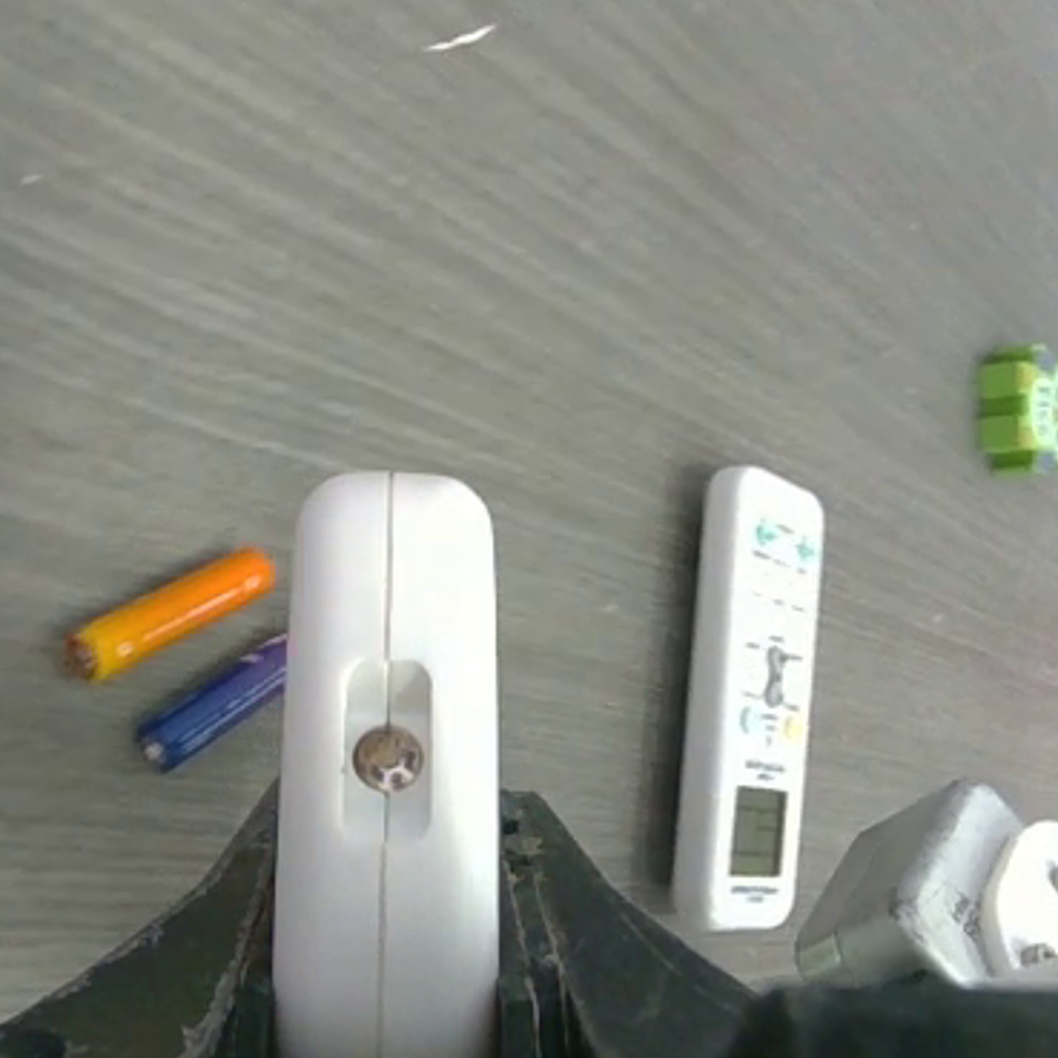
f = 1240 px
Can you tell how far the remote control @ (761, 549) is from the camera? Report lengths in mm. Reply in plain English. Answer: The remote control @ (761, 549) is at a depth of 354 millimeters.
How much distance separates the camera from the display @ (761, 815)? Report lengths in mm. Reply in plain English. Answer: The range from the camera to the display @ (761, 815) is 357 millimeters.
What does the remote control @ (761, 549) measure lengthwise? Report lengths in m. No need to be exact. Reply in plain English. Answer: Based on the photo, the length of the remote control @ (761, 549) is estimated at 0.13 meters.
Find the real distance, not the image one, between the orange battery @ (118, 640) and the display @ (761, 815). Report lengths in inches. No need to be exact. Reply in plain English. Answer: Going straight from the orange battery @ (118, 640) to the display @ (761, 815) covers 8 inches.
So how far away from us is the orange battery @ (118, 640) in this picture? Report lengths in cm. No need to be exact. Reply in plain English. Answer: Relative to the camera, the orange battery @ (118, 640) sits at a depth of 22 centimeters.
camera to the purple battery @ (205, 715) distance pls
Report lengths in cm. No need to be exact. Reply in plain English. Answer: The distance between the lens and the purple battery @ (205, 715) is 23 centimeters.
